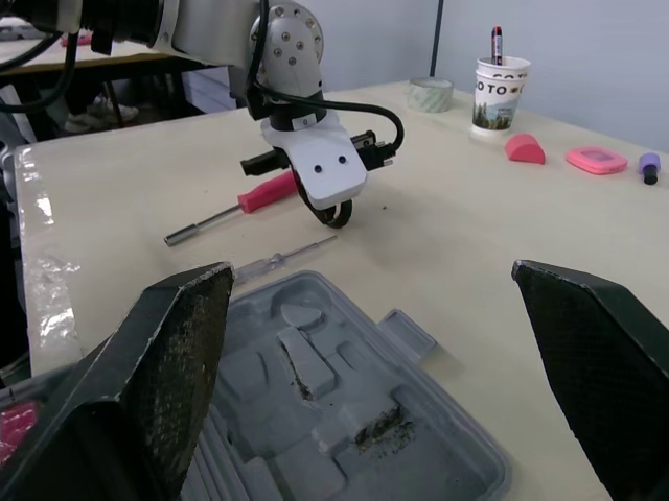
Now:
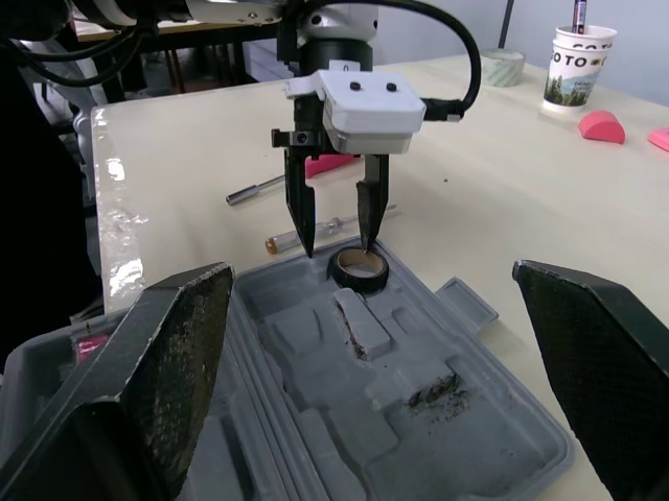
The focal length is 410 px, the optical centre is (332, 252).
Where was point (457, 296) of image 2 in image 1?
[397, 327]
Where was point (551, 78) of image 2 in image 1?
[477, 105]
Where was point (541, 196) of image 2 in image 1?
[475, 218]
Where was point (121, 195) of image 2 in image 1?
[50, 242]
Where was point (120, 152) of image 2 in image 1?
[49, 195]
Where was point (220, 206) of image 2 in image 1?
[158, 248]
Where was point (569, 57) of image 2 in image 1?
[491, 86]
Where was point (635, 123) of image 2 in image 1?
[553, 144]
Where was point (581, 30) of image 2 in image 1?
[500, 61]
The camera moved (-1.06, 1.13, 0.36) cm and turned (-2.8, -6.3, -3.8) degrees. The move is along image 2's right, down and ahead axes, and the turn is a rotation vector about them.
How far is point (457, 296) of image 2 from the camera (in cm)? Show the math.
In image 1: (397, 327)
Lens distortion: small
Corrected for the turn = (397, 327) rotated by (2.8, 6.3, 3.8) degrees = (439, 314)
Disparity in x = 439 - 457 = -18 px
Pixels from centre = 439 - 332 = 107 px
Depth = (focal length * move right - pixels from centre * move ahead) / disparity = (410 * (-1.06) - 107 * 0.36) / (-18) = (-434.6 - 38.52) / (-18) = -473.12 / (-18) = 26.3 cm
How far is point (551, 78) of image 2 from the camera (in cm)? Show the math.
In image 1: (477, 105)
Lens distortion: small
Corrected for the turn = (477, 105) rotated by (2.8, 6.3, 3.8) degrees = (544, 86)
Disparity in y = 86 - 78 = 8 px, too small to triangulate
Depth by eye ~ 54.3 cm
